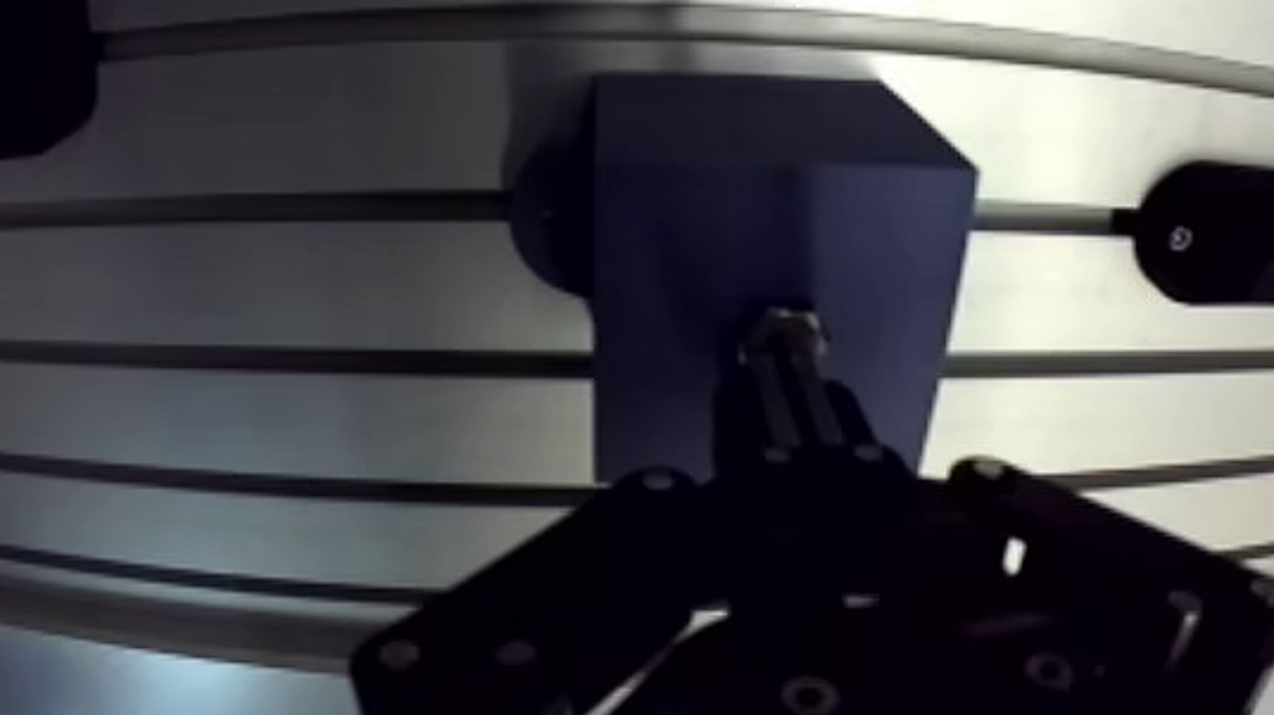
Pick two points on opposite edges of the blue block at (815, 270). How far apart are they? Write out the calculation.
Actual span ≈ 7.4 cm
Opposite edges: (596, 279), (962, 265)
Span in pixels = √((962 - 596)² + (279 - 265)²) = 366 px
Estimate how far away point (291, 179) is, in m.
0.238
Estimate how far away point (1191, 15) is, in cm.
21.5
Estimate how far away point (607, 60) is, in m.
0.225
